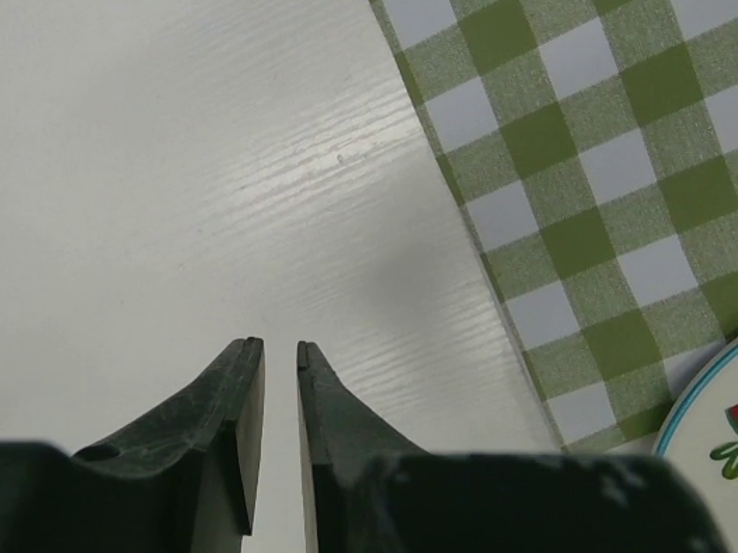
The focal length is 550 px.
Operator: how much to nudge the hand left or right for the plate at (699, 434)
Robot: Just about 18.2 cm right.
Operator: Determine the left-right offset of the green-and-white checked cloth at (571, 72) from the fingertips.
Robot: Roughly 11.7 cm right for the green-and-white checked cloth at (571, 72).
Operator: How far in front of the tool tip does the green-and-white checked cloth at (571, 72) sit along the gripper's axis, ignoring sideways offset?
Robot: 13.0 cm forward.
Operator: Question for the scene: gripper goes 1 cm ahead in its facing direction — is the plate at (699, 434) still beyond it?
Robot: yes
